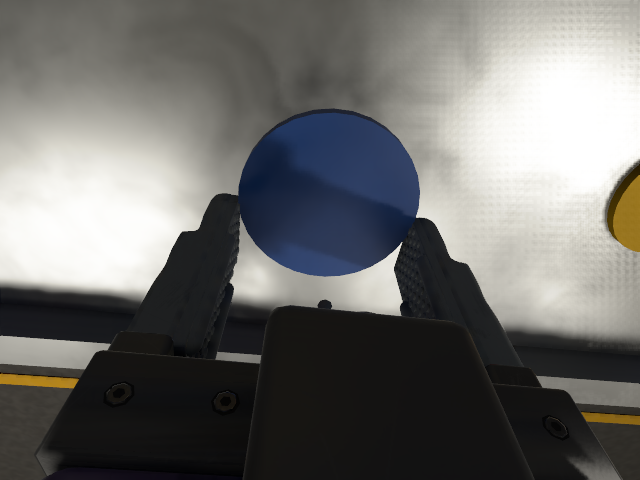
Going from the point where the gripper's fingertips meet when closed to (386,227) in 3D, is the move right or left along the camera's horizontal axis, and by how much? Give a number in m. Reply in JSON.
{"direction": "right", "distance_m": 0.026}

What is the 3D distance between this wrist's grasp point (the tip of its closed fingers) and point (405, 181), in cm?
4.1

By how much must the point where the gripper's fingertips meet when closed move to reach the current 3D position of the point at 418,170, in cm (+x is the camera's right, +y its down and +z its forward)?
(5.9, -4.0, 7.0)

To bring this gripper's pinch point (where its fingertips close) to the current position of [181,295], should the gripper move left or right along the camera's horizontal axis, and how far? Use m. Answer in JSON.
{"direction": "left", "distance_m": 0.037}

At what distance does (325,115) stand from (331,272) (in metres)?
0.067

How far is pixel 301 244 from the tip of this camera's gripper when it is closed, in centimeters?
1.0

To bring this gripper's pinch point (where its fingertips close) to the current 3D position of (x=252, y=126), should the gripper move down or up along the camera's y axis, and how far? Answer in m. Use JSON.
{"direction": "up", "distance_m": 0.062}

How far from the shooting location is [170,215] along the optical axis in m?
0.242

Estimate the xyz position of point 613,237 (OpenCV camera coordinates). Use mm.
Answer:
(202, -2, 258)

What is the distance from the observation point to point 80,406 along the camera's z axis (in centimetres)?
6.1

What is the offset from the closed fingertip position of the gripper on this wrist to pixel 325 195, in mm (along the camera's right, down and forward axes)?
(1, -15, -16)

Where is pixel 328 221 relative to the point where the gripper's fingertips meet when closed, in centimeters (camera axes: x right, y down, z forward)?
(0.3, -0.5, -0.9)

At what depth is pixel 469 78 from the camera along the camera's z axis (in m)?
0.201

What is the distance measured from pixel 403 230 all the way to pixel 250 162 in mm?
66

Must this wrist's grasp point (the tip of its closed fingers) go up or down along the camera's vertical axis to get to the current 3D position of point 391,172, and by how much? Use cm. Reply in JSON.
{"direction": "up", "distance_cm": 2.2}

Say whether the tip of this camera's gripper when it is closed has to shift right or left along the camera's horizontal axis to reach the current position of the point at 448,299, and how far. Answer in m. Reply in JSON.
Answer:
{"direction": "right", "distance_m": 0.038}

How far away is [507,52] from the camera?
0.194 m

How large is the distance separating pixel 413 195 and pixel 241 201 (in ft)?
0.216

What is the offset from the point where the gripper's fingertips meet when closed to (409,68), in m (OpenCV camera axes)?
(0.046, -0.088, 0.039)

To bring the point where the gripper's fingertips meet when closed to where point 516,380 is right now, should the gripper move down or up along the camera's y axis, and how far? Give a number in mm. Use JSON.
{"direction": "down", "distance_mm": 36}
